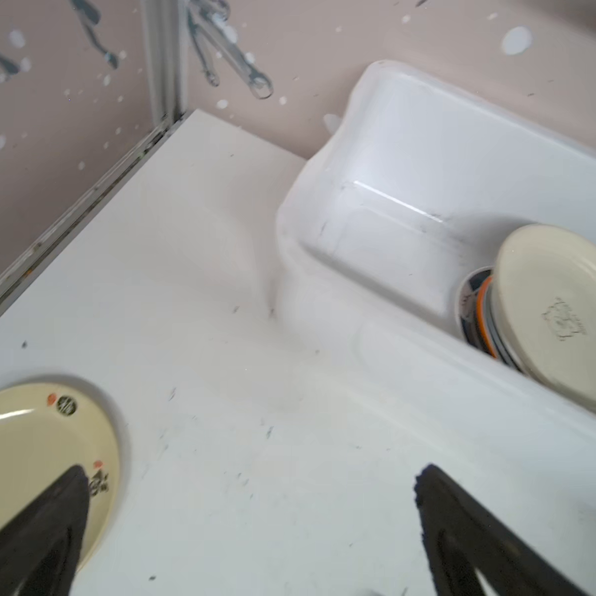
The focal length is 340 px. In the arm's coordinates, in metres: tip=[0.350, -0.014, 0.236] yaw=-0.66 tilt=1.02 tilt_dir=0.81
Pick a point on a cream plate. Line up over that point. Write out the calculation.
Cream plate: at (38, 429)
Going straight down, the gripper lands at: (202, 499)
Error right in the image ≈ -0.141 m
Error up in the image ≈ 0.048 m
Image right, in the arm's axes = (cos(yaw), sin(yaw)) = (cos(-0.66), sin(-0.66)) = (0.790, -0.613)
Image up, in the arm's axes = (-sin(yaw), cos(yaw)) = (0.613, 0.790)
Move = error right × image right + error up × image up = -0.141 × (0.790, -0.613) + 0.048 × (0.613, 0.790) = (-0.082, 0.124) m
New position = tip + move = (0.350, -0.014) + (-0.082, 0.124) = (0.268, 0.110) m
Distance to move = √((-0.082)² + 0.124²) = 0.149 m
Lined up before moving (within 0.02 m)? 0.149 ≥ 0.02, so no
